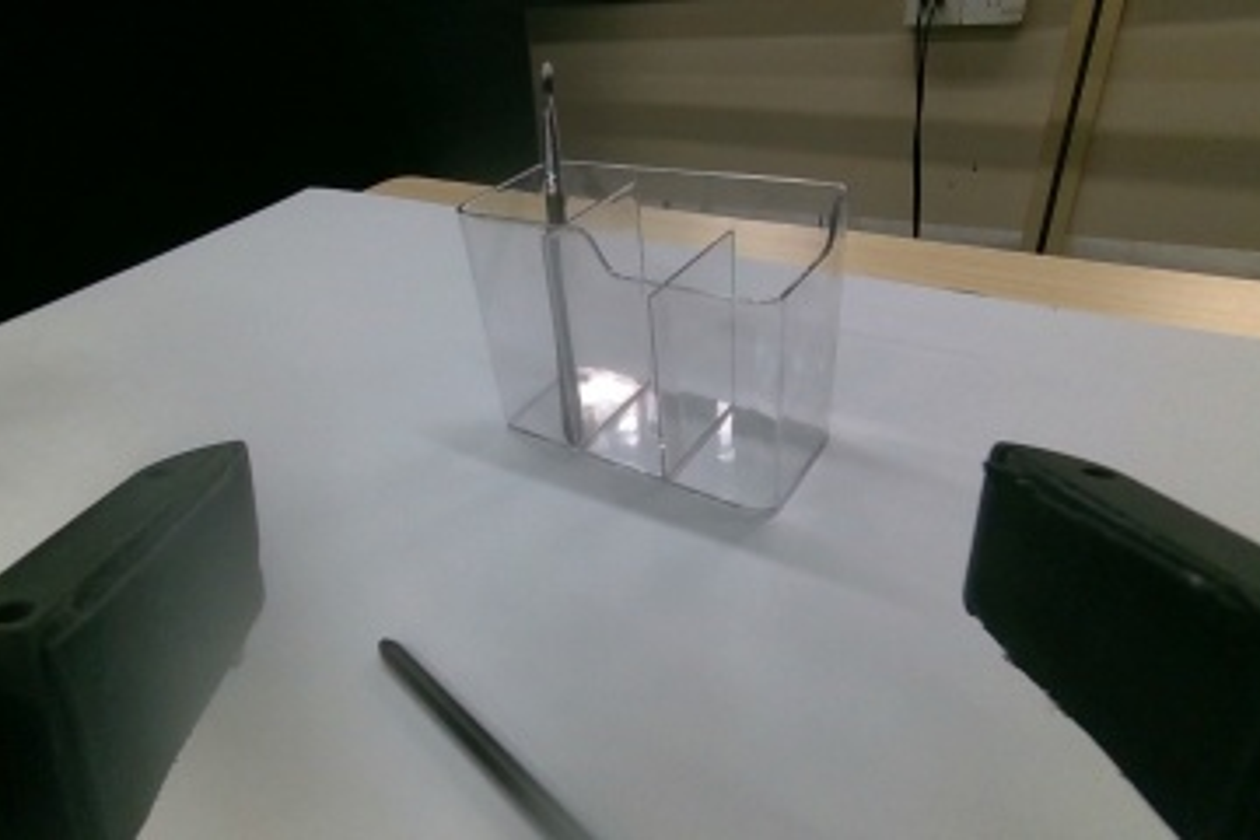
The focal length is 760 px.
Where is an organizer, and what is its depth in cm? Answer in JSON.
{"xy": [663, 302], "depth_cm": 24.2}
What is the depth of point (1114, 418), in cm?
28.0
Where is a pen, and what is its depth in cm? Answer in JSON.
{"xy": [533, 796], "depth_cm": 19.5}
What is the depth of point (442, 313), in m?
0.441
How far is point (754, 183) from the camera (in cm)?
26.3
